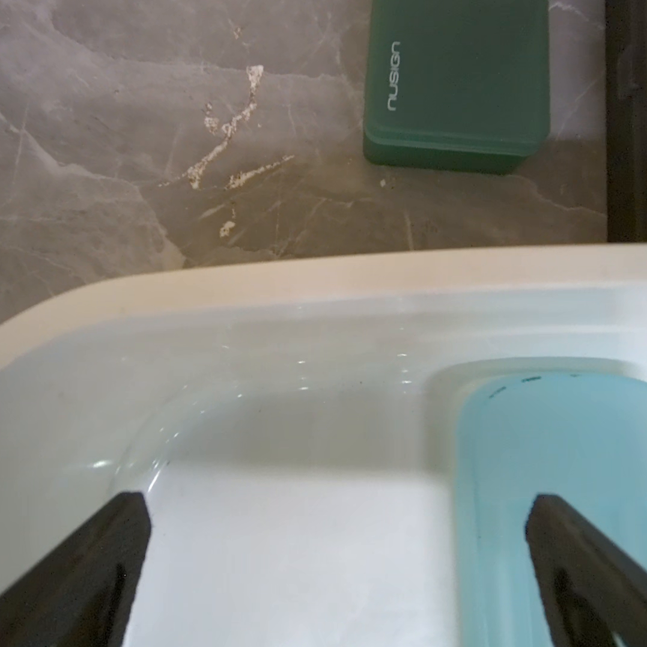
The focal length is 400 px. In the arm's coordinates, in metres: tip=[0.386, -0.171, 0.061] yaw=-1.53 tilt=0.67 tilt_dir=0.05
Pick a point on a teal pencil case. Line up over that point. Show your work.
Teal pencil case: pixel (580, 439)
Where the gripper would land: (333, 466)
Error right in the image ≈ 0.081 m
Error up in the image ≈ 0.011 m
Image right, in the arm's axes = (cos(yaw), sin(yaw)) = (cos(-1.53), sin(-1.53)) = (0.041, -0.999)
Image up, in the arm's axes = (-sin(yaw), cos(yaw)) = (0.999, 0.041)
Move = error right * image right + error up * image up = 0.081 * (0.041, -0.999) + 0.011 * (0.999, 0.041) = (0.014, -0.080) m
Target = tip + move = (0.386, -0.171) + (0.014, -0.080) = (0.400, -0.251) m
Length of the move = sqrt(0.014^2 + (-0.080)^2) = 0.081 m
Lined up before the move (within 0.02 m)? 0.081 >= 0.02, so no
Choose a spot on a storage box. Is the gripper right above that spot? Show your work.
Storage box: pixel (188, 295)
Where the gripper would land: (333, 466)
Error right in the image ≈ -0.028 m
Error up in the image ≈ 0.045 m
Image right, in the arm's axes = (cos(yaw), sin(yaw)) = (cos(-1.53), sin(-1.53)) = (0.041, -0.999)
Image up, in the arm's axes = (-sin(yaw), cos(yaw)) = (0.999, 0.041)
Move = error right * image right + error up * image up = -0.028 * (0.041, -0.999) + 0.045 * (0.999, 0.041) = (0.044, 0.030) m
Target = tip + move = (0.386, -0.171) + (0.044, 0.030) = (0.430, -0.141) m
Length of the move = sqrt(0.044^2 + 0.030^2) = 0.053 m
Lined up (within 0.02 m)? 0.053 >= 0.02, so no
